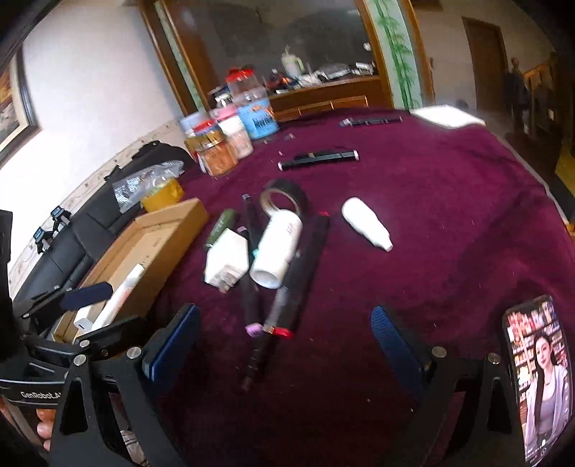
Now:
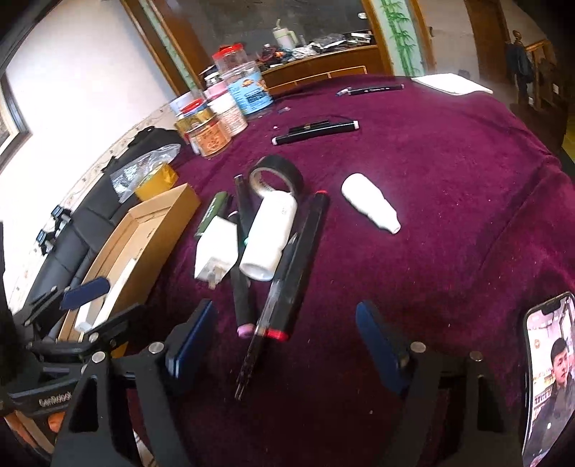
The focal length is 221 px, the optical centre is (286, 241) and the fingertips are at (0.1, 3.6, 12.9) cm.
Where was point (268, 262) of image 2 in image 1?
[276, 271]
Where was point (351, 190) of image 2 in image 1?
[350, 213]
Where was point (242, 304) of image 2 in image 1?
[251, 307]
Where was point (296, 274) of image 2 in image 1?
[301, 282]
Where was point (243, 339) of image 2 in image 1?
[251, 337]
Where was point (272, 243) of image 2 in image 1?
[280, 255]
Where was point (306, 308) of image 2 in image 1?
[308, 311]
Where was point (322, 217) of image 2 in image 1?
[324, 235]
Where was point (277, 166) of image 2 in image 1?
[286, 188]
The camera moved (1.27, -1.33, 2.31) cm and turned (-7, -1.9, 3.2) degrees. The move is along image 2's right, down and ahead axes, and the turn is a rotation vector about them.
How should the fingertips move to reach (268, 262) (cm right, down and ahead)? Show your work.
Match in image 1: (276, 271)
Lens distortion: small
With the camera's turn undone = (276, 271) rotated by (7, 1.9, -3.2) degrees = (284, 244)
Disparity in y = 244 − 262 = -18 px
Pixels from centre = 244 − 241 = 3 px
Depth = (focal length × move down − pixels from centre × move ahead) ÷ disparity = (221 × (-1.33) − 3 × 2.31) ÷ (-18) = (-293.93 − 6.93) ÷ (-18) = -300.86 ÷ (-18) = 16.7 cm
Right of the camera = (x − centre x) × depth ÷ focal length = (268 − 286) × 16.7 ÷ 221 = -1.4 cm
Down from the camera = (y − centre y) × depth ÷ focal length = (262 − 241) × 16.7 ÷ 221 = 1.6 cm
From the fingertips = (right, down, depth) − fingertips = (-1.4, 1.6, 16.7) − (0.1, 3.6, 12.9) = (-1.5, -2.0, 3.8) cm
Would closing now pinch that exact spot? no
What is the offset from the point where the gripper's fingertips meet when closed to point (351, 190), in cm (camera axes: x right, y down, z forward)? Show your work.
Match in image 1: (350, 213)
Lens distortion: too large to triangulate
Depth ≈ 18.6 cm
Right of the camera ≈ 5.7 cm
Down from the camera ≈ -4.5 cm
From the fingertips = (right, down, depth) − fingertips = (5.7, -4.5, 18.6) − (0.1, 3.6, 12.9) = (5.6, -8.1, 5.7) cm
Would closing now pinch that exact spot? no
